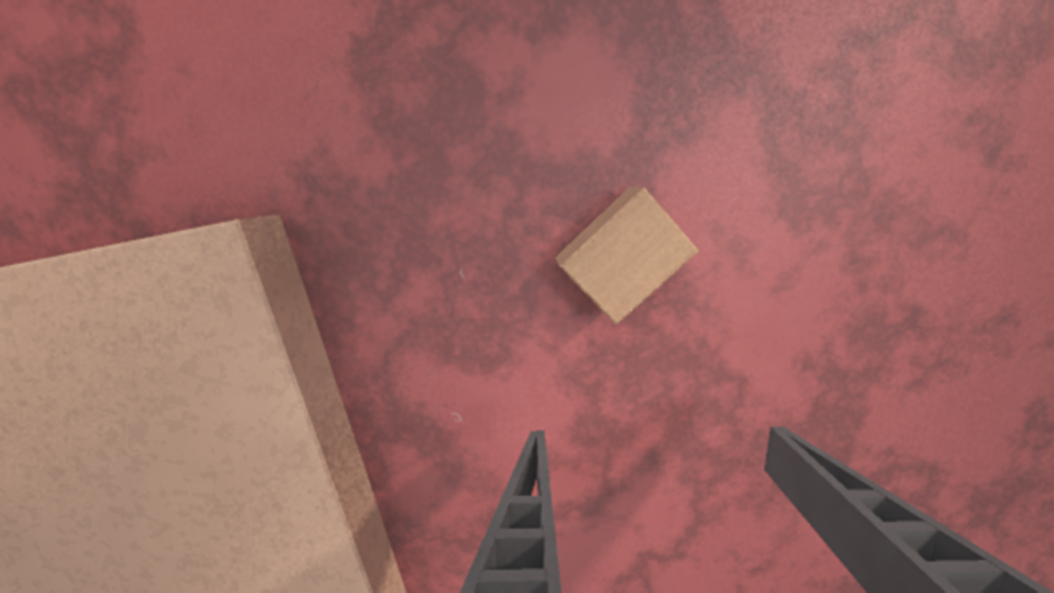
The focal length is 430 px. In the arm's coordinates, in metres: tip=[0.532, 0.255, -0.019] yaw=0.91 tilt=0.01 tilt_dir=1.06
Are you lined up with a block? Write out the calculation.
Block: at (626, 252)
Going straight down, the gripper lands at: (630, 402)
Error right in the image ≈ -0.008 m
Error up in the image ≈ 0.054 m
Image right, in the arm's axes = (cos(yaw), sin(yaw)) = (cos(0.91), sin(0.91)) = (0.614, 0.790)
Image up, in the arm's axes = (-sin(yaw), cos(yaw)) = (-0.790, 0.614)
Move = error right × image right + error up × image up = -0.008 × (0.614, 0.790) + 0.054 × (-0.790, 0.614) = (-0.048, 0.027) m
New position = tip + move = (0.532, 0.255) + (-0.048, 0.027) = (0.484, 0.282) m
Distance to move = √((-0.048)² + 0.027²) = 0.055 m
Lined up (within 0.02 m)? 0.055 ≥ 0.02, so no
